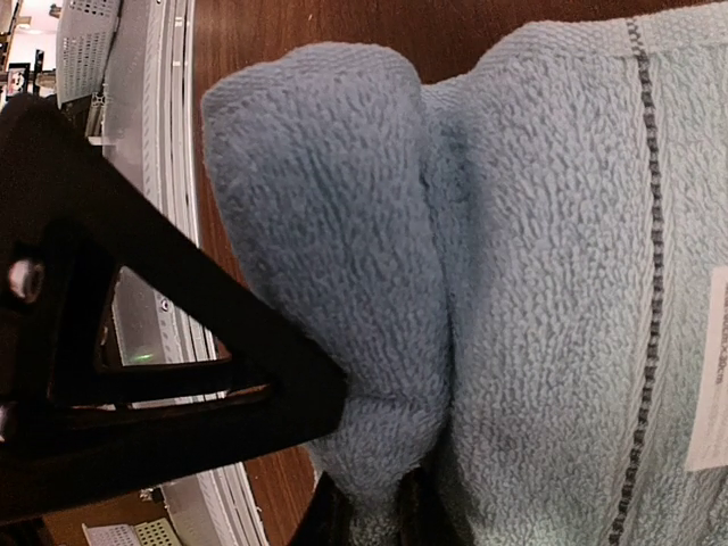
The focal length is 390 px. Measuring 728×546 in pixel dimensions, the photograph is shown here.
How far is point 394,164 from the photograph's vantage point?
2.54 inches

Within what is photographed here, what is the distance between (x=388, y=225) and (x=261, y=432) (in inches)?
1.69

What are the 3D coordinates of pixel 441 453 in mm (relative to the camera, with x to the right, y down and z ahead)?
(16, 40, 78)

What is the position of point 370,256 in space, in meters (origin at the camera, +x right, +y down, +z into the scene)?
(0.000, -0.002, 0.067)

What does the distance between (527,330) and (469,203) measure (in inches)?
1.01

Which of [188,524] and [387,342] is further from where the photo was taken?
[188,524]

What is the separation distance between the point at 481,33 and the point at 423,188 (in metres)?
0.044

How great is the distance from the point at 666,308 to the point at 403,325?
49mm

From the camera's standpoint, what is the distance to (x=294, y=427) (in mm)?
66

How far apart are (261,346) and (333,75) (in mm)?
48

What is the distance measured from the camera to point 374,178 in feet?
0.210

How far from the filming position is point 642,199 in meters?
0.054

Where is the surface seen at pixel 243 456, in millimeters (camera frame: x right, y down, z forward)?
(-22, 33, 60)

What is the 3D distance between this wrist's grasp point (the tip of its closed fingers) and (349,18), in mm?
137

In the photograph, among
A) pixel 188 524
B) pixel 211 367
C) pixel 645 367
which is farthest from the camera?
pixel 188 524

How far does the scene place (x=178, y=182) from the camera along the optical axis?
0.765 feet

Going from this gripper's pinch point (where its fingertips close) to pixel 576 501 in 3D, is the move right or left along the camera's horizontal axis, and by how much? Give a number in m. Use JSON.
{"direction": "right", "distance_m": 0.041}

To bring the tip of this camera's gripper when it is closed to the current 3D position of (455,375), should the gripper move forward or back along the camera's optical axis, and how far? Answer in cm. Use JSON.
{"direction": "back", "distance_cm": 1.7}

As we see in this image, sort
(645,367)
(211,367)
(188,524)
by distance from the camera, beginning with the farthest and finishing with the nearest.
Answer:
1. (188,524)
2. (211,367)
3. (645,367)

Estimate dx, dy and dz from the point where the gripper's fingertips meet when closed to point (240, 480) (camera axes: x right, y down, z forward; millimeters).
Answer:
(-90, 90, 136)

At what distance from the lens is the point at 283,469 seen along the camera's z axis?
17.5 cm

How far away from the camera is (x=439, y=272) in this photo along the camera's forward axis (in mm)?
72

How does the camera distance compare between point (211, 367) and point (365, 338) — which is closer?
point (365, 338)

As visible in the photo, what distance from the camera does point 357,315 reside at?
69mm

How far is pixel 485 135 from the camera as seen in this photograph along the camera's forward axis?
6.4cm

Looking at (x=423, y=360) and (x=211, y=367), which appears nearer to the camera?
(x=423, y=360)

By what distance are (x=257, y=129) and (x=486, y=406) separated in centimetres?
6.7
